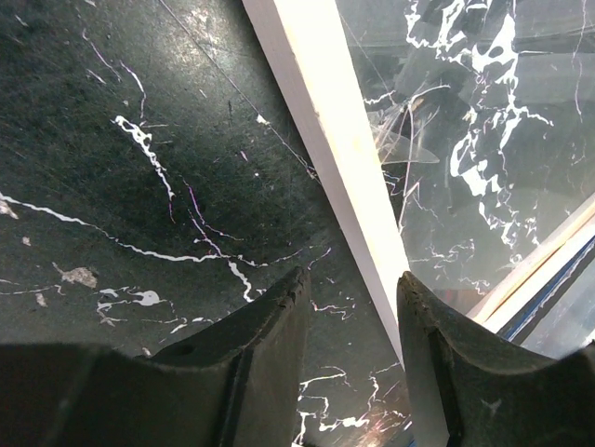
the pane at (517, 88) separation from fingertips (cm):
12.9
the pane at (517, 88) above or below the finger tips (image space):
above
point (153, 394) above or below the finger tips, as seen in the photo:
below
